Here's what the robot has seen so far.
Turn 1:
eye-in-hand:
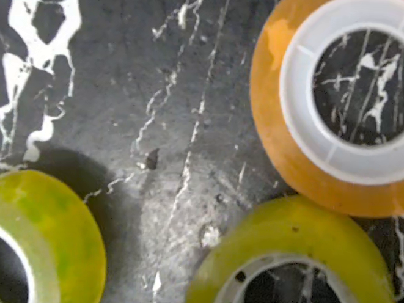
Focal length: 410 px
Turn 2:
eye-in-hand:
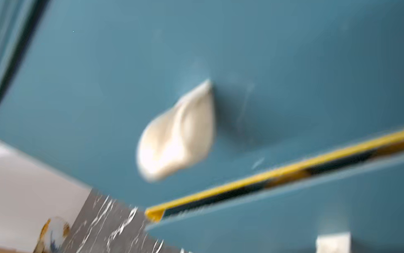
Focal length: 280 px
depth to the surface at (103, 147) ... 0.108 metres
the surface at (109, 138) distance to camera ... 0.102 metres
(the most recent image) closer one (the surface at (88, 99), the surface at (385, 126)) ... the surface at (385, 126)
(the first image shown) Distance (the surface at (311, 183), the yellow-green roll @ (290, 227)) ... 0.011 metres
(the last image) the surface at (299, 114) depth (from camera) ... 0.065 metres
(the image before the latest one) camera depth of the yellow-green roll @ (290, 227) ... 0.087 metres
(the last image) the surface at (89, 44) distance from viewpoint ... 0.073 metres
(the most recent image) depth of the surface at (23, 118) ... 0.109 metres
